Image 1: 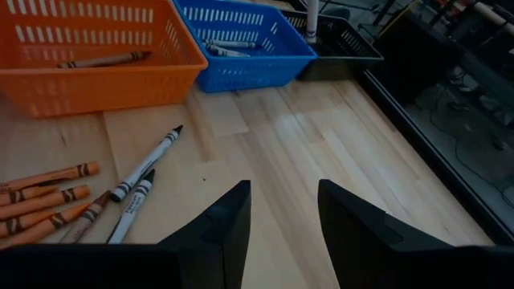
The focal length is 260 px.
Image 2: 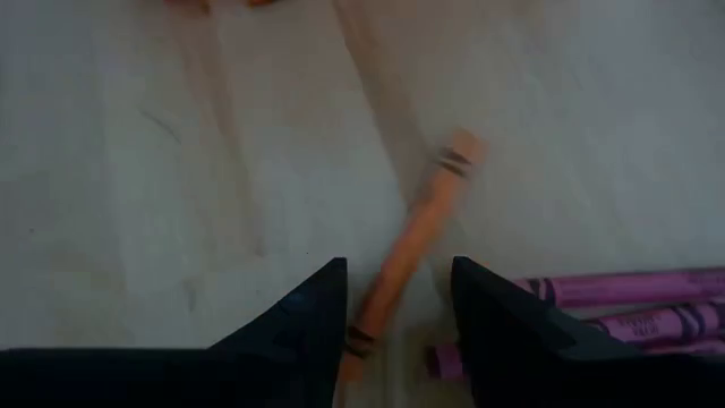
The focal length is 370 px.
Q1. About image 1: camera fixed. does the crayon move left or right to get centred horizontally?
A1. Right.

